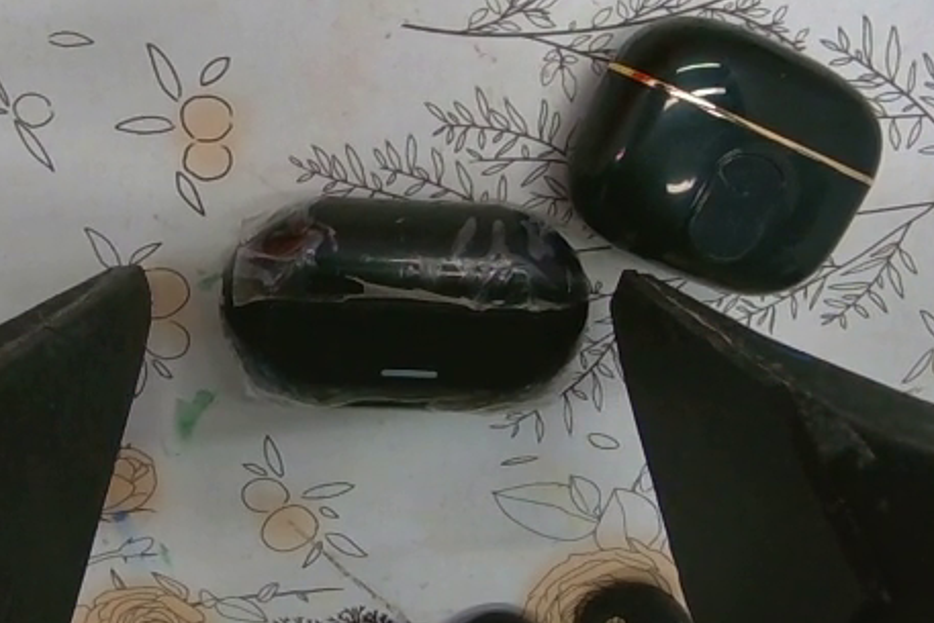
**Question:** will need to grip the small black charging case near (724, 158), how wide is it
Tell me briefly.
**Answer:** Maybe 5.1cm.

